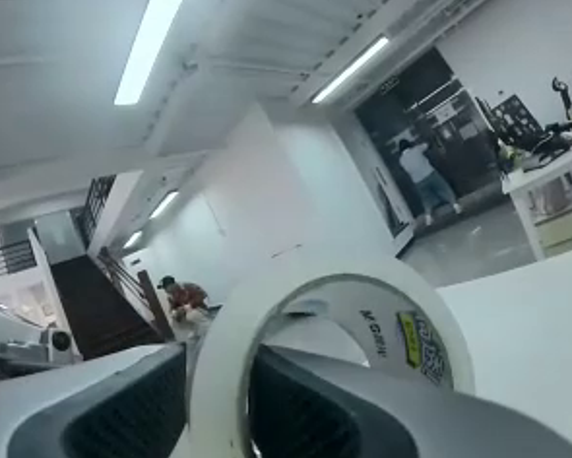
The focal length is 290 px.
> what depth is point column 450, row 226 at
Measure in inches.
172.6
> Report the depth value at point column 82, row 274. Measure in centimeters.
523.0
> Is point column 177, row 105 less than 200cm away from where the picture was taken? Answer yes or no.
No
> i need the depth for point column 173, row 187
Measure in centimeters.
445.3
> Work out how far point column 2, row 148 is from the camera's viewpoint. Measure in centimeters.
169.1
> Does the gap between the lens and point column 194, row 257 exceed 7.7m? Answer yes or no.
No
